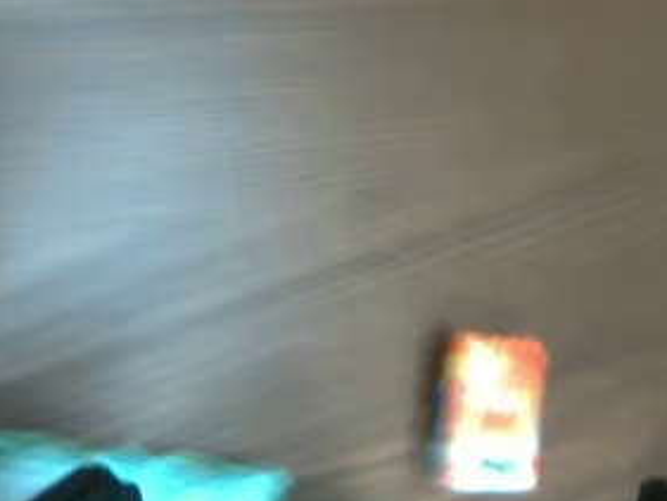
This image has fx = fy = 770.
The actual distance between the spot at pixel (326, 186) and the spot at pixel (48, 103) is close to 4.7 inches.
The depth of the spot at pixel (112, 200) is 12.3 inches.
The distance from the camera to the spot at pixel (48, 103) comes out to 12.0 inches.
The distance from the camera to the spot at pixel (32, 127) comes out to 11.9 inches.
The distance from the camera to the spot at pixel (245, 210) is 13.2 inches.
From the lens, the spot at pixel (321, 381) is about 13.7 inches away.
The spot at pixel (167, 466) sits 12.5 inches from the camera.
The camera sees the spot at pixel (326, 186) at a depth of 13.8 inches.
